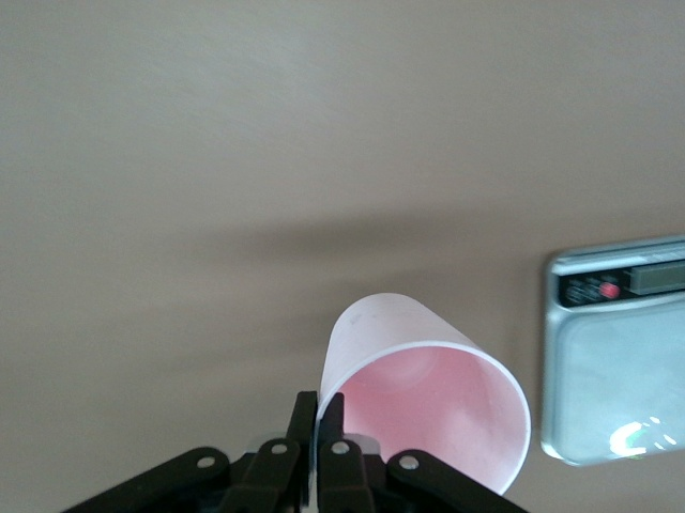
**Question:** How far off is the cup @ 428,389 from whoever took this picture? No need to be exact.
**Answer:** 0.20 metres

**Question:** Work out how far the spot at pixel 639,171 is from the spot at pixel 406,115. No need to be exact.
**Answer:** 0.20 metres

**Question:** Give the depth of the spot at pixel 639,171 relative to the camera. No need to be exact.
**Answer:** 0.34 metres

**Question:** How far is the spot at pixel 387,252 from where the picture was taken? No need to be exact.
**Answer:** 0.33 metres

**Question:** How far is it from the cup @ 428,389 over to the spot at pixel 321,188? No need to be exact.
**Answer:** 0.17 metres

**Question:** Okay, the spot at pixel 396,297 versus the spot at pixel 321,188: which one's closer to the camera?
**Answer:** The spot at pixel 396,297

